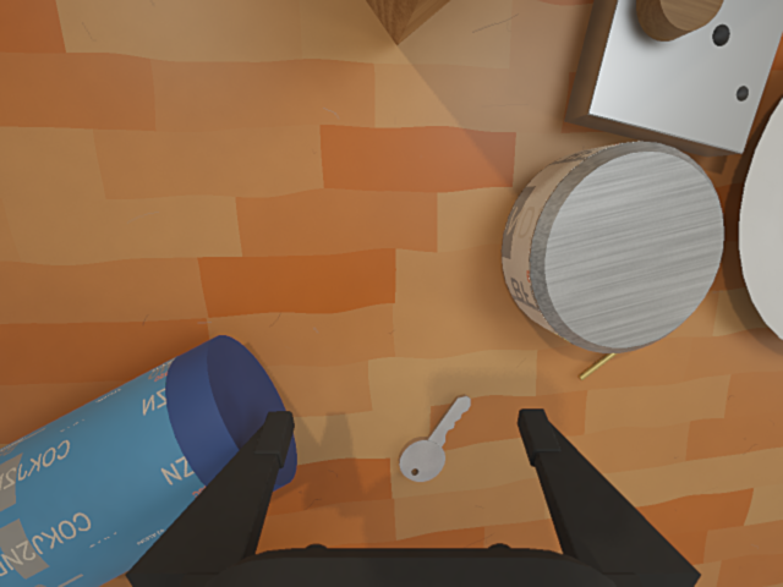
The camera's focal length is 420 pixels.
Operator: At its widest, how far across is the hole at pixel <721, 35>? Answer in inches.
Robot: 0.3 in
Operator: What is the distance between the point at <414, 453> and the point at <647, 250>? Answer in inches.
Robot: 5.4 in
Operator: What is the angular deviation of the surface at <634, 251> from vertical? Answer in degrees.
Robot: 90°
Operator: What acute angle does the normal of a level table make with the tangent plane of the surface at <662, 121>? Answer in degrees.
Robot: 90°
